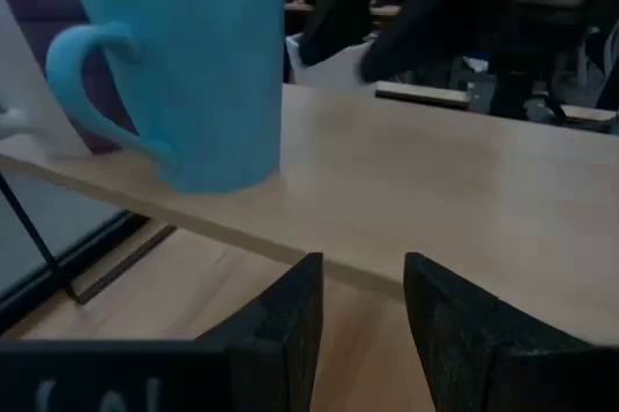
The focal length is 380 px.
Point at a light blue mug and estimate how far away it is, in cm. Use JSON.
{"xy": [191, 47], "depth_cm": 14.6}
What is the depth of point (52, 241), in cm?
33.8
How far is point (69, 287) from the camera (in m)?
0.32
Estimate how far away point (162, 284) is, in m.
0.33
